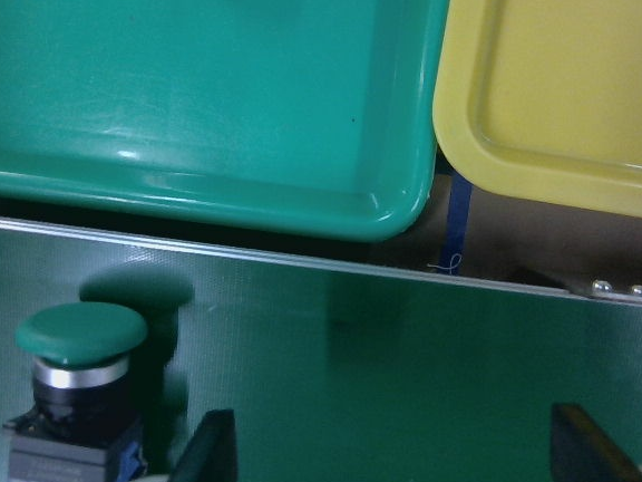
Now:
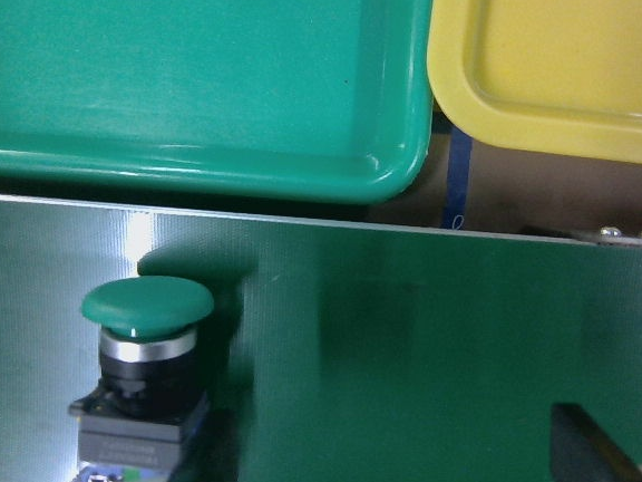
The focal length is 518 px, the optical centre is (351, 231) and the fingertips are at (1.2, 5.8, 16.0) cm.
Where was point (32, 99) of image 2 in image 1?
[47, 123]
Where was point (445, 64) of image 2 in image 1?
[450, 112]
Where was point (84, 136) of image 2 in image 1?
[95, 161]
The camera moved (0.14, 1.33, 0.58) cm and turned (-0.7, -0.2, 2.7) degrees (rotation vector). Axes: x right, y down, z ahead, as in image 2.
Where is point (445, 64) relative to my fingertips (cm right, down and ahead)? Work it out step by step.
Same point in image 1: (450, 112)
Lens distortion: small
With the camera's turn undone = (450, 112) rotated by (0.7, 0.2, -2.7) degrees = (446, 101)
Disparity in y = 101 - 64 = 37 px
Pixels from centre = 101 - 231 = -130 px
Depth = (focal length · move down - pixels from centre · move ahead) / disparity = (518 · 1.33 - (-130) · 0.58) / 37 = (688.94 - (-75.4)) / 37 = 764.34 / 37 = 20.7 cm
Right of the camera = (x - centre x) · depth / focal length = (445 - 351) · 20.7 / 518 = 3.8 cm
Down from the camera = (y - centre y) · depth / focal length = (64 - 231) · 20.7 / 518 = -6.7 cm
From the fingertips = (right, down, depth) - fingertips = (3.8, -6.7, 20.7) - (1.2, 5.8, 16.0) = (2.6, -12.5, 4.7) cm
Between the fingers? no
